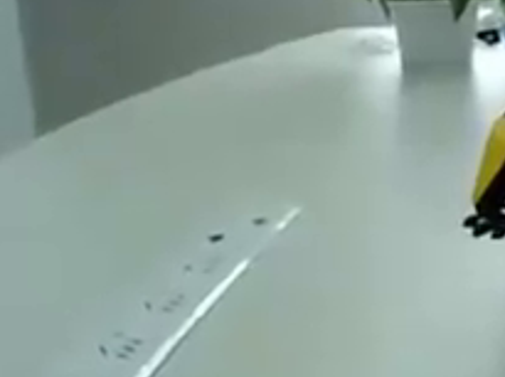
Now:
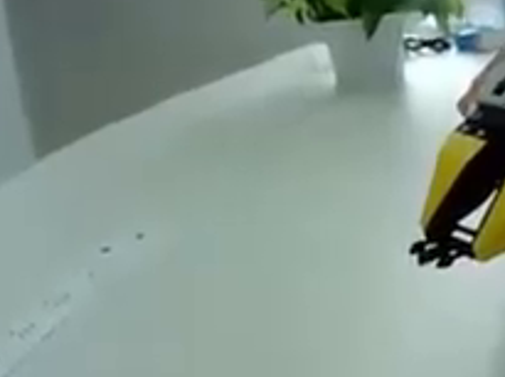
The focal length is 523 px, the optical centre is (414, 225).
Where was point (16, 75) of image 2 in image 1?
[22, 44]
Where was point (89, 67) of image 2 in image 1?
[99, 40]
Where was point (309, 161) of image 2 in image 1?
[435, 146]
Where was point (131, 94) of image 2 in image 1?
[141, 71]
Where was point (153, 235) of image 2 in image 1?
[278, 223]
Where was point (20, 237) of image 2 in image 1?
[73, 217]
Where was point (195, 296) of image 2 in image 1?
[393, 307]
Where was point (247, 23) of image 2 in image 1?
[269, 3]
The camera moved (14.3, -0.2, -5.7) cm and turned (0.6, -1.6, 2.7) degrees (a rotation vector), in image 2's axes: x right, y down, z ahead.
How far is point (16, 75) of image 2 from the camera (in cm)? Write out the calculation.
In image 1: (22, 44)
Lens distortion: too large to triangulate
Depth: about 199.8 cm
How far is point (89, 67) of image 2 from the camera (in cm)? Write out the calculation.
In image 1: (99, 40)
Lens distortion: too large to triangulate
Depth: about 234.8 cm
